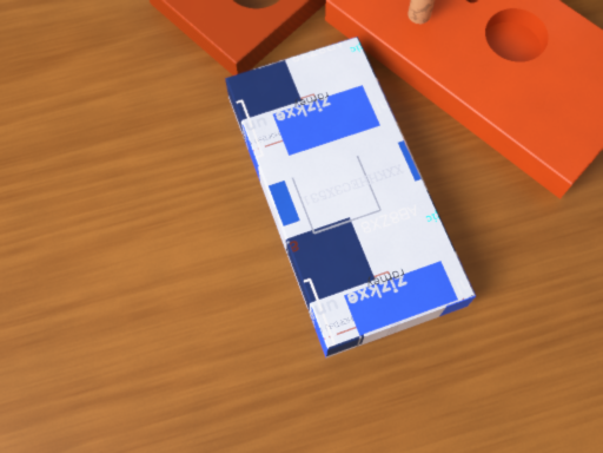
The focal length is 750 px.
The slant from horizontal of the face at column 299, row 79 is 0°.
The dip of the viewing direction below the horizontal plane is 70°.
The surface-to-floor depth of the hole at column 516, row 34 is 0.4 in.
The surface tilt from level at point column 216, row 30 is 0°.
